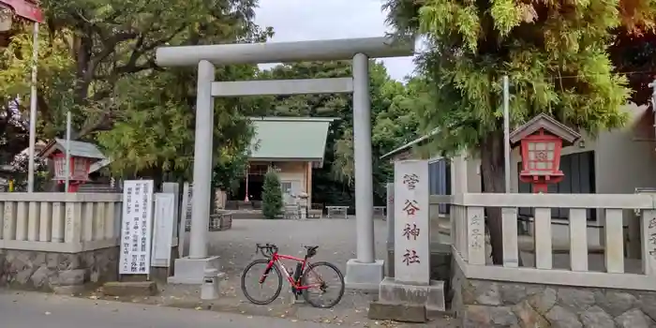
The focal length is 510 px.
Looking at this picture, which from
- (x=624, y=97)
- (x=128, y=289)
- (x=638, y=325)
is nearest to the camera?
(x=638, y=325)

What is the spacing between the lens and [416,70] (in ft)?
23.5

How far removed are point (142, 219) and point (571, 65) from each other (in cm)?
692

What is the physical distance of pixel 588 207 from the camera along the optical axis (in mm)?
5309

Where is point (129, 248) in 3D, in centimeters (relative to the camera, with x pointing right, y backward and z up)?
(-336, -866, -144)

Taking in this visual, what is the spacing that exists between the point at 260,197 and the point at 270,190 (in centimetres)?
422

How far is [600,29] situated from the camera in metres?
6.03

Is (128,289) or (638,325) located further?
(128,289)

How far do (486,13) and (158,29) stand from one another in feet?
23.4

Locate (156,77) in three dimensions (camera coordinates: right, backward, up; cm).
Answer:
(-360, -1077, 183)

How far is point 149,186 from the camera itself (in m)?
8.70

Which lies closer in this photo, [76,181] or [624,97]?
[624,97]

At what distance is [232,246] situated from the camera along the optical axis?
14102 mm

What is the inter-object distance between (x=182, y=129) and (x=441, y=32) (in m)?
5.93

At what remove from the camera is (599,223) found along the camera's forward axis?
937cm

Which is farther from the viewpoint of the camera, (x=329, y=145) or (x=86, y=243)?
(x=329, y=145)

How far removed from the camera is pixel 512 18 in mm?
5641

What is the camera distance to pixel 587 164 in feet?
33.4

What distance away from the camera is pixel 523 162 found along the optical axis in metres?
5.91

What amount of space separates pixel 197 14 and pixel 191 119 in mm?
2064

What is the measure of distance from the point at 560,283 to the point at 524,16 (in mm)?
2953

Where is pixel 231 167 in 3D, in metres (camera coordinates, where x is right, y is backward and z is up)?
(-4.37, -23.03, -0.15)

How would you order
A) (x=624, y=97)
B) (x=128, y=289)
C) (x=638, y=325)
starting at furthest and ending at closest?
1. (x=128, y=289)
2. (x=624, y=97)
3. (x=638, y=325)
